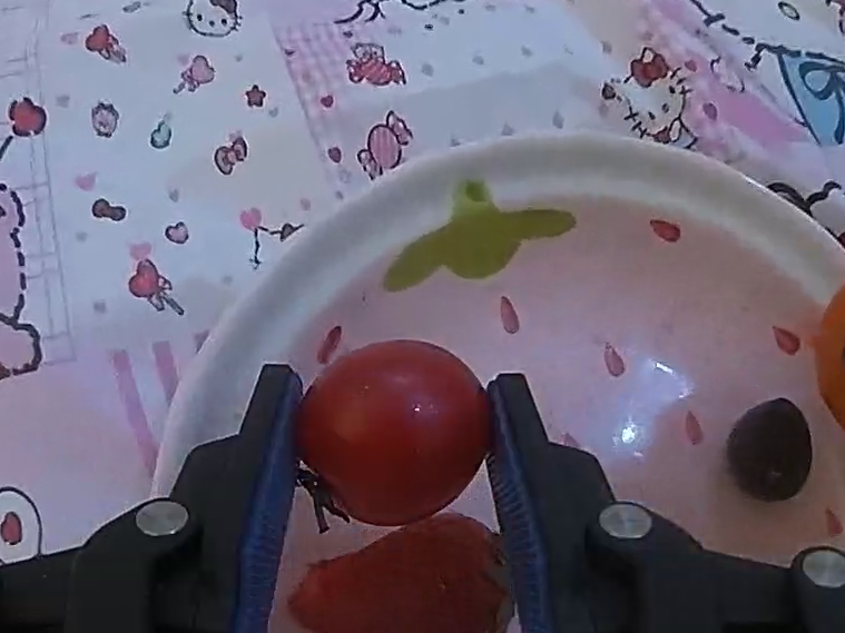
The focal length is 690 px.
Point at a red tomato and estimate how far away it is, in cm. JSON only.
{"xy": [393, 433], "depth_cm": 10.4}
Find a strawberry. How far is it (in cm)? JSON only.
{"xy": [401, 600], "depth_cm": 11.8}
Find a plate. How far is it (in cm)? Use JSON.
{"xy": [529, 183], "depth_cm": 17.0}
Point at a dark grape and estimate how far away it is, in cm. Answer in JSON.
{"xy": [768, 446], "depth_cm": 14.5}
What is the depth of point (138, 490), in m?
0.129
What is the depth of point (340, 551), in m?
0.137
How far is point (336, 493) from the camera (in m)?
0.107
